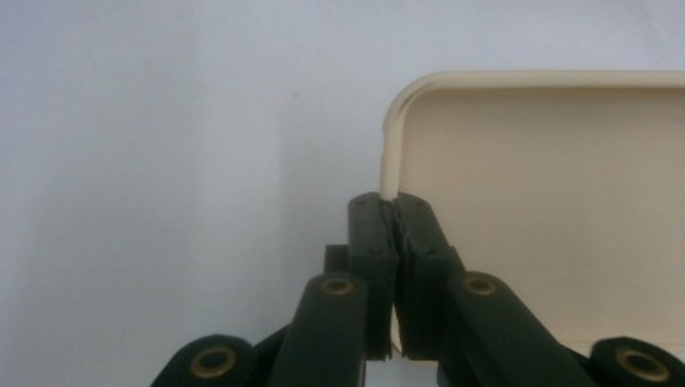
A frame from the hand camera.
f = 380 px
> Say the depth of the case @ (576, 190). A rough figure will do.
Roughly 5 inches.
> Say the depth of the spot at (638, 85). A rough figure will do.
Roughly 4 inches.
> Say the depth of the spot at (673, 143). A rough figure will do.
Roughly 5 inches.
